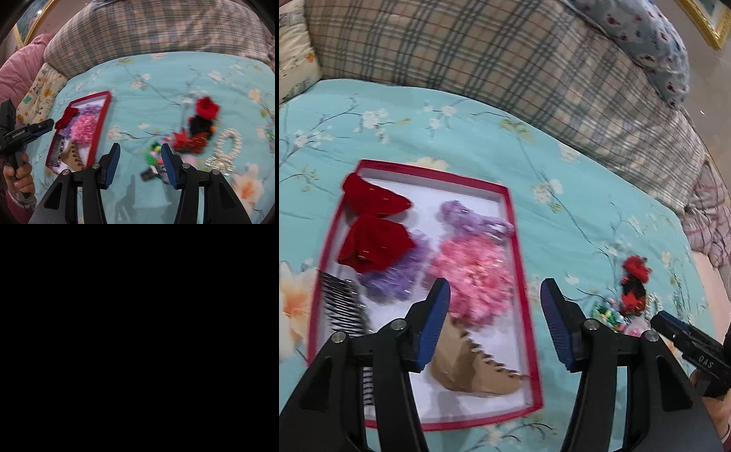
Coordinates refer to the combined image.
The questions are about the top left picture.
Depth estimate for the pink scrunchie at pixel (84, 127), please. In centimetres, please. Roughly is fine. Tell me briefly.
Measured from the camera, the pink scrunchie at pixel (84, 127) is 25 centimetres away.

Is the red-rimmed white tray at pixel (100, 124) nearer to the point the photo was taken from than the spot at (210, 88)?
nope

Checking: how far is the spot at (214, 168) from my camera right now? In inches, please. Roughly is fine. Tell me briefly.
The spot at (214, 168) has a depth from the camera of 5 inches.

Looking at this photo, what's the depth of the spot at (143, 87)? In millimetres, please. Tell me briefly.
Looking through the camera, the spot at (143, 87) is about 321 millimetres away.

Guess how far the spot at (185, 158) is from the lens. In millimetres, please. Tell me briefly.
The camera sees the spot at (185, 158) at a depth of 145 millimetres.

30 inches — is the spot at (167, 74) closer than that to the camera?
yep

